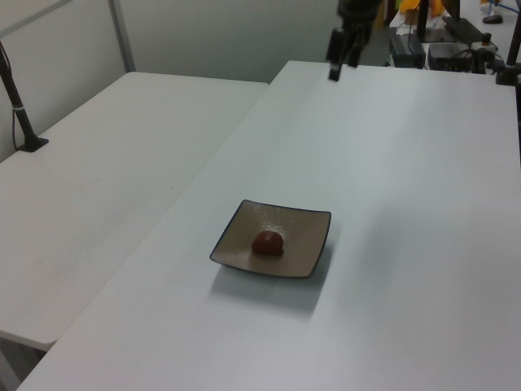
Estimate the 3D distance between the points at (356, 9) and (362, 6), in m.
0.013
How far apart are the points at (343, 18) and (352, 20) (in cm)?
1.8
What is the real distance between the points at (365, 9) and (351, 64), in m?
0.157
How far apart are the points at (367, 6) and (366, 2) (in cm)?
0.9
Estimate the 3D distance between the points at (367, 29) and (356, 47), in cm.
4.0
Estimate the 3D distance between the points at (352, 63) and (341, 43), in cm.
13.7
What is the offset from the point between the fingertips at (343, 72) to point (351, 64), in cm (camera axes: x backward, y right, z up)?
-2.9, 2.2, 2.4
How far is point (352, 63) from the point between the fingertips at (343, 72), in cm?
4.4
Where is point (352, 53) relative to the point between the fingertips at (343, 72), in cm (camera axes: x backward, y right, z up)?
-1.6, 2.1, 4.4
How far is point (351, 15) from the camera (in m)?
0.905
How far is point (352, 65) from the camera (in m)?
1.037
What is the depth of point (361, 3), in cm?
88.7
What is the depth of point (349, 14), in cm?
90.4
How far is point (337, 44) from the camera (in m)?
0.910
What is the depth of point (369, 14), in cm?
90.1
